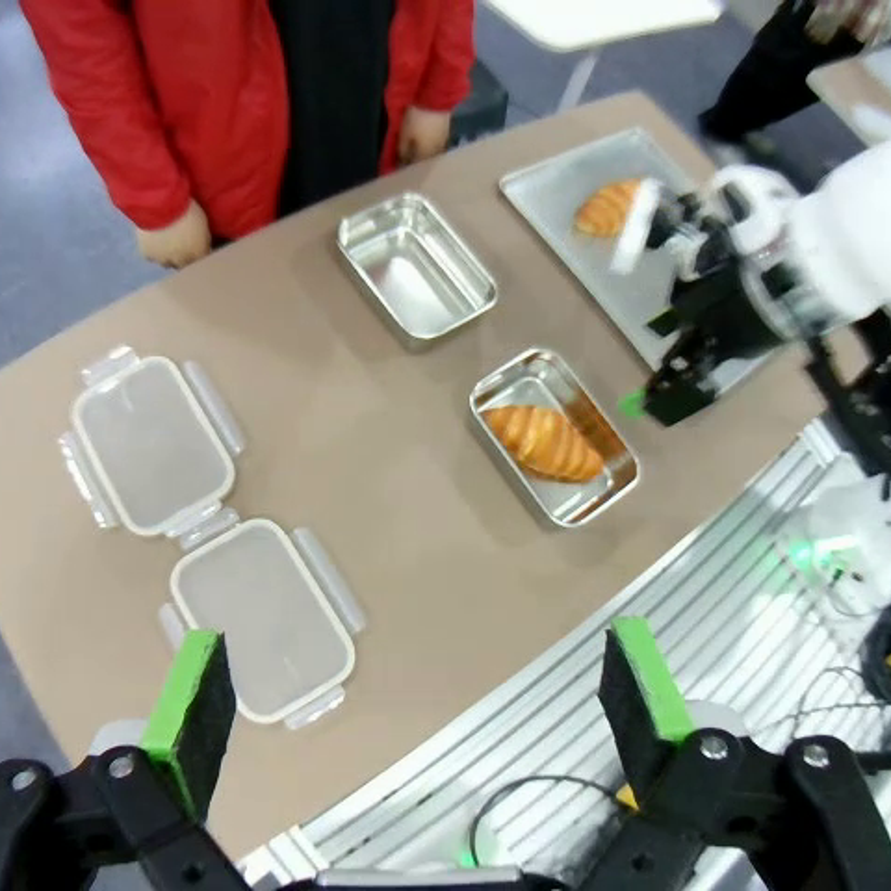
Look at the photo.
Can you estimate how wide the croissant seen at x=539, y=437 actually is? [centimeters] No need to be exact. 7 centimeters
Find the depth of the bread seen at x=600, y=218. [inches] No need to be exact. 33 inches
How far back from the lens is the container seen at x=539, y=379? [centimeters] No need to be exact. 77 centimeters
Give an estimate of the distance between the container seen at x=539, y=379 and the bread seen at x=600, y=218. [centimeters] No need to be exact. 26 centimeters
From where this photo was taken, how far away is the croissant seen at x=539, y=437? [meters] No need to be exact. 0.71 meters
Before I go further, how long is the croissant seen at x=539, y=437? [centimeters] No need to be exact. 11 centimeters
